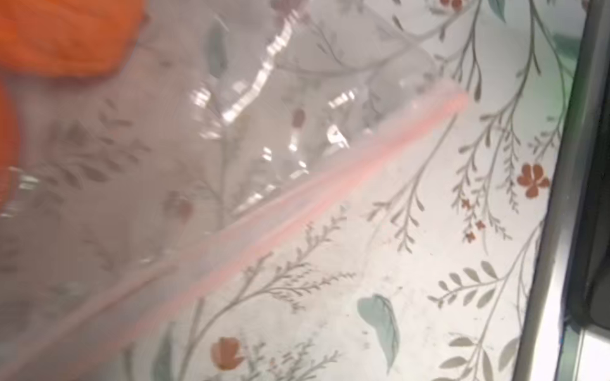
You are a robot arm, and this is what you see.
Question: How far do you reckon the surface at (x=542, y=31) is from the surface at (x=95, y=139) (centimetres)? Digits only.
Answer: 20.6

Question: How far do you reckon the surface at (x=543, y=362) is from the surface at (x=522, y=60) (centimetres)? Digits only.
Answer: 13.0

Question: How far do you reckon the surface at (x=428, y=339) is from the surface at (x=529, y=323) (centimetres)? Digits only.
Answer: 4.3

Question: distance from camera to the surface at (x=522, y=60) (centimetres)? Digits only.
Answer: 20.3

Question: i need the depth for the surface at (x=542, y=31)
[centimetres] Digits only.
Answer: 20.8

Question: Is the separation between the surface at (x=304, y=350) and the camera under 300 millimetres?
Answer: Yep.

